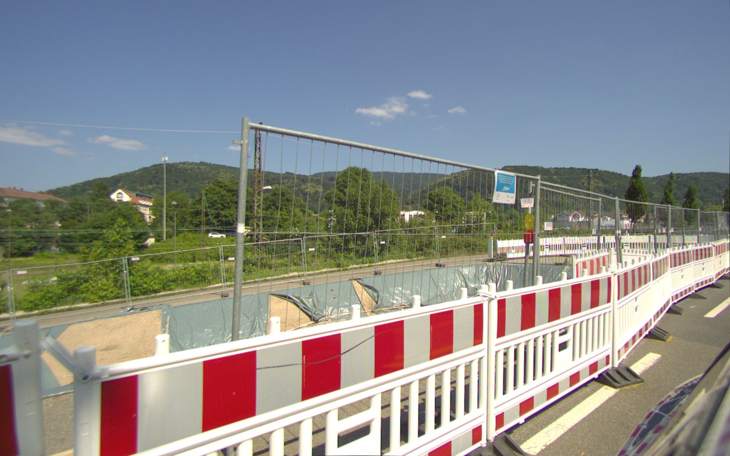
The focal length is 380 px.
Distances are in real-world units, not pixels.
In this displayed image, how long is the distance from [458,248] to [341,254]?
7760mm

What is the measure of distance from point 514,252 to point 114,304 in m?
19.6

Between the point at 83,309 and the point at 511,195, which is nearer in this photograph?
the point at 511,195

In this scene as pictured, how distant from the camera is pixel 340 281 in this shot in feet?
53.6

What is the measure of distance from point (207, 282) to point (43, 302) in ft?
22.4

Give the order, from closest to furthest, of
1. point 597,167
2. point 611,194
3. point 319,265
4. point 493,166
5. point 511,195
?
point 493,166 → point 511,195 → point 611,194 → point 319,265 → point 597,167

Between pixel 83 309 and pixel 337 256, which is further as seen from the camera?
pixel 337 256

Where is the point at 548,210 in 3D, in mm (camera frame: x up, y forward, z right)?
(151, 4576, 2282)

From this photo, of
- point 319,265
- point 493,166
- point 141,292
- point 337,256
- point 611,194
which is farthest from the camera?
point 337,256

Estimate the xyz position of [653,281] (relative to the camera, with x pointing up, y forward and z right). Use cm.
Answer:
(-74, 504, 391)

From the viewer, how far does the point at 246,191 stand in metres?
2.10

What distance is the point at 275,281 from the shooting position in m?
18.7

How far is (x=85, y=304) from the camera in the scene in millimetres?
17453

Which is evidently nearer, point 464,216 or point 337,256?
point 337,256

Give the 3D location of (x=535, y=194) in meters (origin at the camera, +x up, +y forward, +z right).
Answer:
(0.32, 4.31, 2.00)

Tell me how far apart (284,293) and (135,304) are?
6654mm

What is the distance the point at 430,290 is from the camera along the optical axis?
16763 millimetres

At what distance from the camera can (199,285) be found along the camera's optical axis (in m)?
19.4

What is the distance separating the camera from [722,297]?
781cm

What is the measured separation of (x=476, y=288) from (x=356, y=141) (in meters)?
16.4

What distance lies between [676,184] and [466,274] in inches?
1104

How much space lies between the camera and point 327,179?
241 centimetres

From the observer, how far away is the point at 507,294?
16.8m
